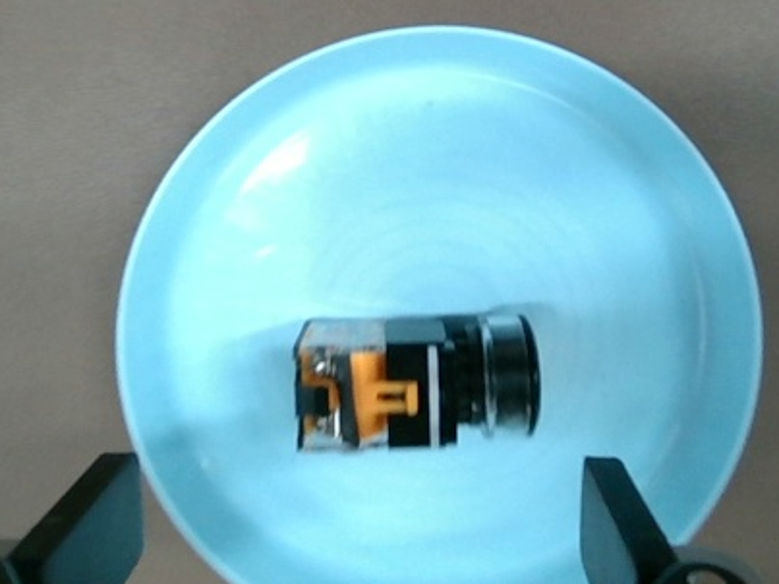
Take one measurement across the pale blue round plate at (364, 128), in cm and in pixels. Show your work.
Real span ~ 18.5 cm
Opposite edges: (188, 542), (685, 136)
Span in pixels = sqrt((685 - 188)**2 + (542 - 136)**2) = 642 px
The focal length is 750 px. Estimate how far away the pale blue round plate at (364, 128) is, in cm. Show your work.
Distance from the camera = focal length * real span / span in pixels = 750 * 18.5 / 642 = 21.6 cm
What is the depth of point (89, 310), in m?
0.23
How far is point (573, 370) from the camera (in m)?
0.23
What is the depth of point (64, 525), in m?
0.12
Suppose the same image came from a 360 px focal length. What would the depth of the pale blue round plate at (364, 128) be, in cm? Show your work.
Distance from the camera = focal length * real span / span in pixels = 360 * 18.5 / 642 = 10.4 cm
